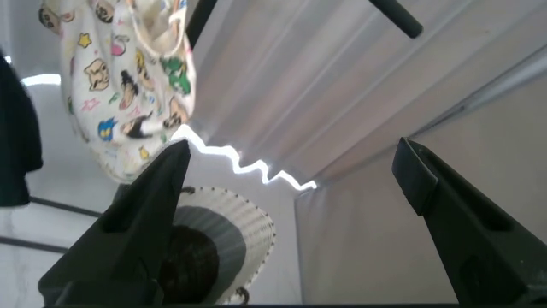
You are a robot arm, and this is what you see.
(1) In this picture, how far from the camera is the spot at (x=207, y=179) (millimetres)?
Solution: 1416 mm
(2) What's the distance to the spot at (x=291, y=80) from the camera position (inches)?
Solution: 47.5 in
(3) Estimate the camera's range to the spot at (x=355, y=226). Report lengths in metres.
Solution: 1.351 m
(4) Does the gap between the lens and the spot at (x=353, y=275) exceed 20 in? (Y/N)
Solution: Y
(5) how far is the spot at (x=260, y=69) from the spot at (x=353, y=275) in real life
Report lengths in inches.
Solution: 39.5 in
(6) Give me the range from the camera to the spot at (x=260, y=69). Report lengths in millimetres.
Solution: 1151 mm
